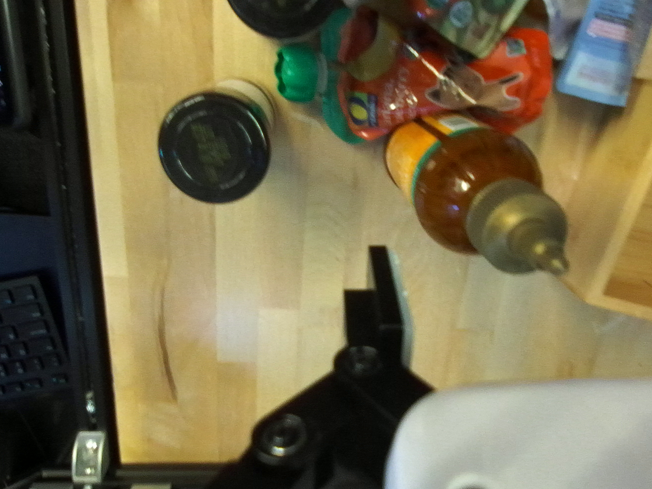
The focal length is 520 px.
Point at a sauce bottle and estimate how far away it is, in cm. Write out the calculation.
Location: (461, 166)
Endpoints: (458, 251), (507, 134)
Apparent span = sqrt((507 - 458)**2 + (251 - 134)**2) = 127 px
Actual span ~ 5.3 cm
Distance from the camera = focal length * actual span / apparent span = 520 * 5.3 / 127 = 21.7 cm
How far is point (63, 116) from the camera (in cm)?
29.7
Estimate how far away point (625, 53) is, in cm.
26.8
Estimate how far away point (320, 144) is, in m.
0.316
